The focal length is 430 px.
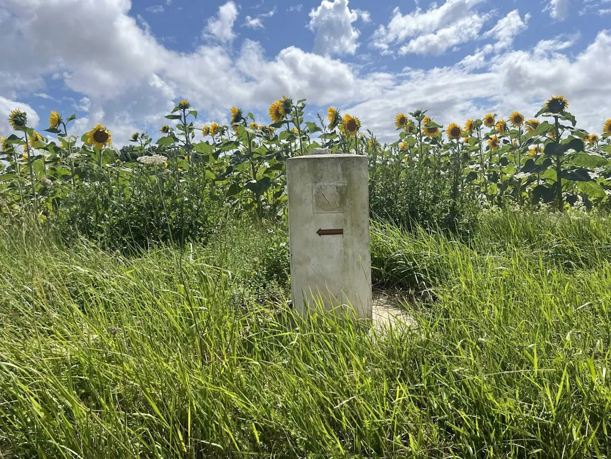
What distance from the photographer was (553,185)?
20.0ft

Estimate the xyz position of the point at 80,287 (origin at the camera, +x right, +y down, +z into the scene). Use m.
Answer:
(-1.58, 0.41, 3.03)

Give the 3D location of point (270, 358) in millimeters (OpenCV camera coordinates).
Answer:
(-164, 611, 2047)

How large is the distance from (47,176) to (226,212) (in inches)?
148

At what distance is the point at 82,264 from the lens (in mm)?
3229

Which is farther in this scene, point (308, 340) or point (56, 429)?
point (308, 340)

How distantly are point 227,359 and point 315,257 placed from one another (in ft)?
2.98

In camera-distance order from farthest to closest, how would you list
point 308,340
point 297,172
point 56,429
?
point 297,172, point 308,340, point 56,429

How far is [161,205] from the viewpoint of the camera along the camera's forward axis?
438cm

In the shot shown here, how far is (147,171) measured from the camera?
542 cm

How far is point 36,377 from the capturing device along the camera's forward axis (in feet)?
6.01

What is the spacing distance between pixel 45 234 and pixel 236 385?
2.71m

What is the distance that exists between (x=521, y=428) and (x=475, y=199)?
12.4 feet

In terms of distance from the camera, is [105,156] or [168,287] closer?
[168,287]

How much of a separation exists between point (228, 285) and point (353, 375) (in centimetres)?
121

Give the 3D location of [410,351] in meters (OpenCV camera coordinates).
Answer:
(0.47, 0.55, 1.95)

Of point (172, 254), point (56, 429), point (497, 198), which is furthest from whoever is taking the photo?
point (497, 198)

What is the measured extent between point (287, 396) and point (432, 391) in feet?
1.87

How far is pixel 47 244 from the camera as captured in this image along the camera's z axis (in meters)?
3.77

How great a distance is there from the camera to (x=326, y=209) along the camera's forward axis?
8.35 ft

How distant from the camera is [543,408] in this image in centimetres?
152

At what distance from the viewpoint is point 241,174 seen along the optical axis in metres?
6.21

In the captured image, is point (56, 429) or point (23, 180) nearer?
point (56, 429)
